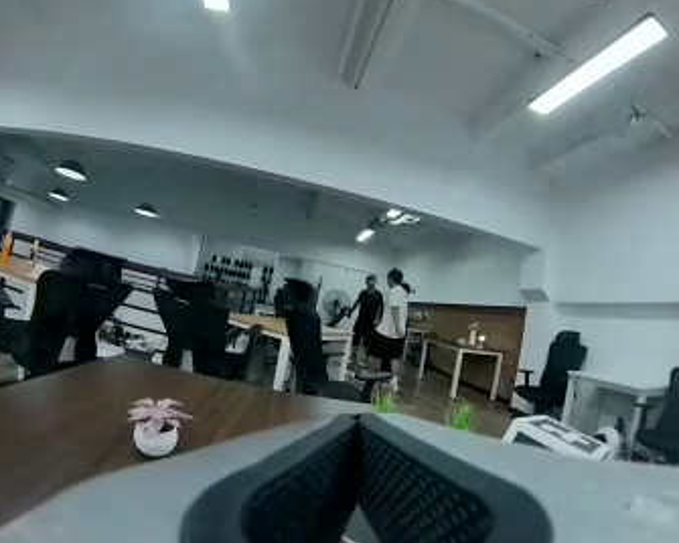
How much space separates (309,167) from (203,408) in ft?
8.56

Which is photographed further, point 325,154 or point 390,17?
point 325,154

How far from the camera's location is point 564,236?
3.06m

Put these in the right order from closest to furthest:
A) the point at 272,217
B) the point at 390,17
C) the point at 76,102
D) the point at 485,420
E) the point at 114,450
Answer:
1. the point at 114,450
2. the point at 485,420
3. the point at 390,17
4. the point at 76,102
5. the point at 272,217

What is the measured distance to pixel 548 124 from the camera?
2644 mm

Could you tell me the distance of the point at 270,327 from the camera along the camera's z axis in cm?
226.6

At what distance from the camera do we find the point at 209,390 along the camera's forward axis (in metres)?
0.70

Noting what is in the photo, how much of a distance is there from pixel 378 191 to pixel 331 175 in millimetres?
491

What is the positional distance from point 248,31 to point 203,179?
243.6 centimetres

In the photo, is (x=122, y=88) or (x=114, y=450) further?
(x=122, y=88)

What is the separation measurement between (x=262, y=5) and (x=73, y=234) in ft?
14.25

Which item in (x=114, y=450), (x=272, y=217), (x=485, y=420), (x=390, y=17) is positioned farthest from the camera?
(x=272, y=217)

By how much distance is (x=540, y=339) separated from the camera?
10.800 ft

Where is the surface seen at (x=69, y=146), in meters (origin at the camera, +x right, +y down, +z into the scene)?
(-4.366, -1.961, 3.751)

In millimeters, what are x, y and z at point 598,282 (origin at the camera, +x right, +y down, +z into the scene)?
(2643, 141, 2548)

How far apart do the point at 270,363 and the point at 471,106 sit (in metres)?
3.99

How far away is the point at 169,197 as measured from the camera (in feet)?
14.03

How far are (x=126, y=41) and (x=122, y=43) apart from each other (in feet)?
0.17

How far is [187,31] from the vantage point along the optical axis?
253.5 centimetres

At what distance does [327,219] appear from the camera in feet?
15.28

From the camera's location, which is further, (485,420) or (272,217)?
(272,217)

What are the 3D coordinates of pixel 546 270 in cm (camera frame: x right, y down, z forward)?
(243.5, 0.8, 318.1)

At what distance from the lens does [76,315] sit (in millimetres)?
1261
